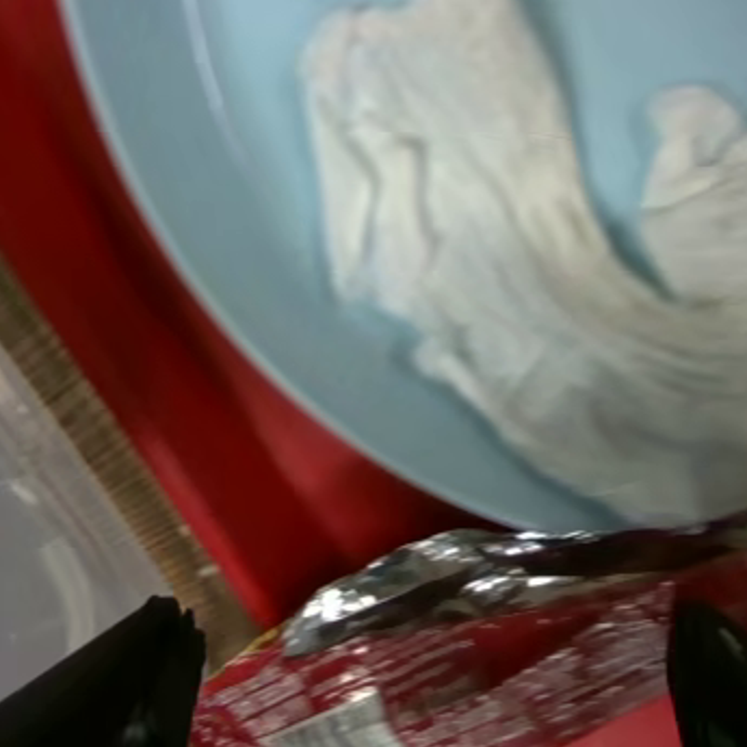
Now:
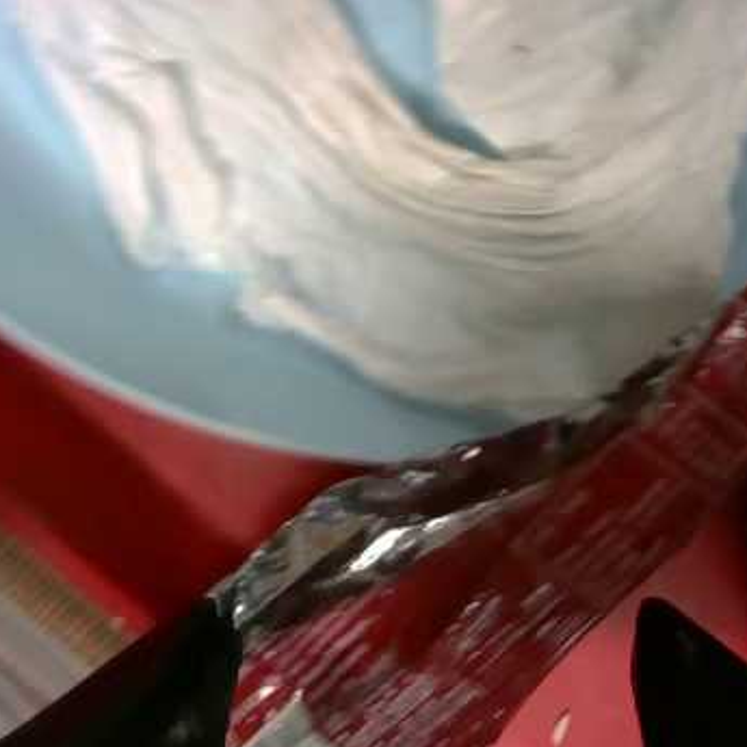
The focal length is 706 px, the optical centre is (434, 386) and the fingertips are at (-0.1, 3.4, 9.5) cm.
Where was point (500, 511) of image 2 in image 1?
[598, 588]
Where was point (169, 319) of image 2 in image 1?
[352, 348]
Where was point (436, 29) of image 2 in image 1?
[648, 178]
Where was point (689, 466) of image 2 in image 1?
out of view
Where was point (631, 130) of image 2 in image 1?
out of view
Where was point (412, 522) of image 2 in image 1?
[513, 574]
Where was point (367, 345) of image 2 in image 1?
[511, 417]
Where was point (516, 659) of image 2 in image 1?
[574, 710]
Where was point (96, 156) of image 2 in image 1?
[326, 194]
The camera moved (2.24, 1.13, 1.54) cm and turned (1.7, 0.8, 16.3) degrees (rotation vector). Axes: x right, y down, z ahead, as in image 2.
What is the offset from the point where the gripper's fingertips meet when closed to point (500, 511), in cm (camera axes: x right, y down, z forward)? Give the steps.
Same point in image 1: (598, 588)
Lens distortion: small
Without the rotation = (598, 588) rotated by (-1.7, -0.8, -16.3) degrees = (642, 557)
Parallax in x = 642 - 500 = 142 px
Pixels from centre = 642 - 434 = 208 px
Depth = (focal length × move right - pixels from centre × move ahead) / parallax = (706 × 2.24 - 208 × 1.54) / 142 = (1581.44 - 320.32) / 142 = 1261.12 / 142 = 8.9 cm
Right of the camera = (x - centre x) × depth / focal length = (500 - 434) × 8.9 / 706 = 0.8 cm
Down from the camera = (y - centre y) × depth / focal length = (511 - 386) × 8.9 / 706 = 1.6 cm
Offset = (right, down, depth) - fingertips = (0.8, 1.6, 8.9) - (-0.1, 3.4, 9.5) = (0.9, -1.8, -0.6) cm
Is that point where the fingertips would close? no
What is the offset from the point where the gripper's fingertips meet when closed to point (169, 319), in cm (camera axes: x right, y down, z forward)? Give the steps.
Same point in image 1: (352, 348)
Lens distortion: small
Without the rotation = (352, 348) rotated by (-1.7, -0.8, -16.3) degrees = (338, 395)
Parallax in x = 338 - 169 = 169 px
Pixels from centre = 338 - 434 = -96 px
Depth = (focal length × move right - pixels from centre × move ahead) / parallax = (706 × 2.24 - (-96) × 1.54) / 169 = (1581.44 - (-147.84)) / 169 = 1729.28 / 169 = 10.2 cm
Right of the camera = (x - centre x) × depth / focal length = (169 - 434) × 10.2 / 706 = -3.8 cm
Down from the camera = (y - centre y) × depth / focal length = (319 - 386) × 10.2 / 706 = -1.0 cm
Offset = (right, down, depth) - fingertips = (-3.8, -1.0, 10.2) - (-0.1, 3.4, 9.5) = (-3.7, -4.4, 0.7) cm
Is that point where the fingertips would close? no
